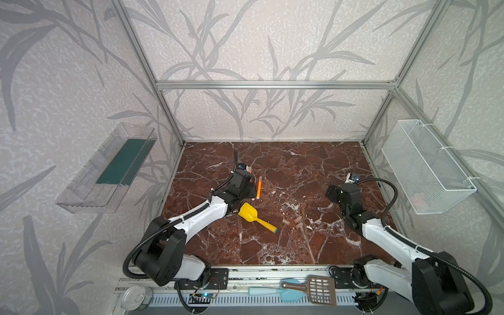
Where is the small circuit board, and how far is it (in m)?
(205, 297), 0.714 m
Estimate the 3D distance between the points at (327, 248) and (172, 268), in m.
0.637
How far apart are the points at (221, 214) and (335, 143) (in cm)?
90.8
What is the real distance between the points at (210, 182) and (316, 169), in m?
0.595
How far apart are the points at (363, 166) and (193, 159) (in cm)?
99.9
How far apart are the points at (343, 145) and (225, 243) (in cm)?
89.5
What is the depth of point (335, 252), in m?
0.818
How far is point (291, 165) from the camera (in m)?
1.124
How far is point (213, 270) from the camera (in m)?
0.765
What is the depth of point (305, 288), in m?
0.716
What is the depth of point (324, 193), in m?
1.003
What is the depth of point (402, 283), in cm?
50.1
